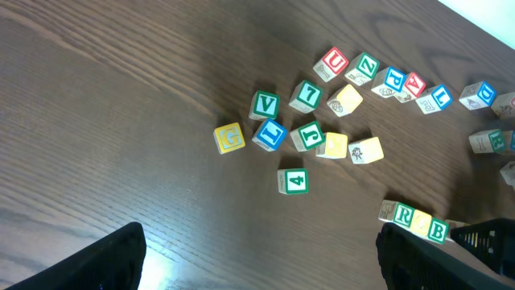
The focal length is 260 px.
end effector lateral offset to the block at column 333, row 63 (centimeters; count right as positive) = +10
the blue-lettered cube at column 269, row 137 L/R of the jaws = right
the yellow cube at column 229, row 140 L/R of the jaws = left
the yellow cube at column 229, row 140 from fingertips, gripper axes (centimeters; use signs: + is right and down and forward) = [-3, +6, +21]
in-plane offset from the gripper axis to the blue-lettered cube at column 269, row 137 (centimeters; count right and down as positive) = [+1, +6]
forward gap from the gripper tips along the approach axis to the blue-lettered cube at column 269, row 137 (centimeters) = 22
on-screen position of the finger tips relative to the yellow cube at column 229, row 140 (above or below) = below
